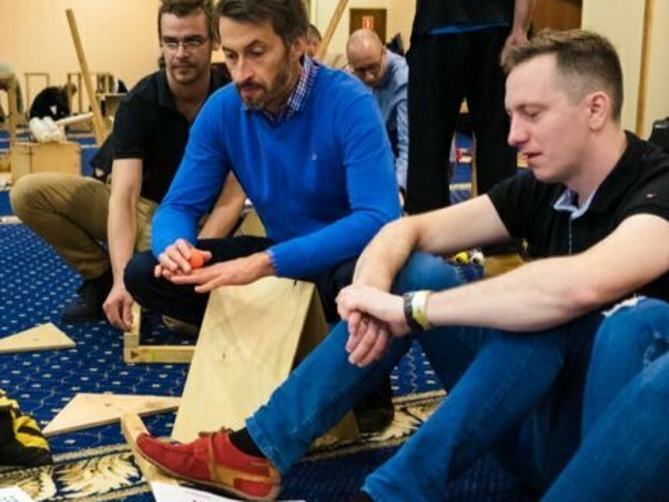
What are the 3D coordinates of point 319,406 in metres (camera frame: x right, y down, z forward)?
(-0.03, 0.32, 2.45)

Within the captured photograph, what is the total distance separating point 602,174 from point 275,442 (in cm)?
83

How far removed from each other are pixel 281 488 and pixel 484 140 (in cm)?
226

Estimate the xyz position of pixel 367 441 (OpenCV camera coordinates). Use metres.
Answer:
(0.08, 0.48, 3.04)

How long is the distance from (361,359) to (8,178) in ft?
23.1

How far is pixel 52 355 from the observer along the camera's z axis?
375 cm

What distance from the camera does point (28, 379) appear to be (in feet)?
11.4

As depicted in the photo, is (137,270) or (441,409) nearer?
(441,409)

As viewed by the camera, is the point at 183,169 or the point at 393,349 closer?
the point at 393,349

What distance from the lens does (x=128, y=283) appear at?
334 cm

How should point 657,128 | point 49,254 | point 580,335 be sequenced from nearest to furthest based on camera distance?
1. point 580,335
2. point 49,254
3. point 657,128

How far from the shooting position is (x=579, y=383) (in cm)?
224

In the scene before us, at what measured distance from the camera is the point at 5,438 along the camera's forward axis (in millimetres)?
2757

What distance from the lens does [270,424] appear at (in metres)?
2.48

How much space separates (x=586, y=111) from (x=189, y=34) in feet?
5.34

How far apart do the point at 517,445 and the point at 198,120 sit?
1301mm

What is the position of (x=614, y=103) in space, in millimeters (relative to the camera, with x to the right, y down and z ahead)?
(500, -266, 2288)

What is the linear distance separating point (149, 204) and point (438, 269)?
173cm

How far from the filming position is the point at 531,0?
4.60 m

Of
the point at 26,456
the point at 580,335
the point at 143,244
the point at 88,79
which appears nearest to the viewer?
the point at 580,335

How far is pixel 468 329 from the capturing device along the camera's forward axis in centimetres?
242

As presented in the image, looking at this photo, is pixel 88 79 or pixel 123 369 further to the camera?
pixel 88 79

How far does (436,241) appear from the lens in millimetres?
2613
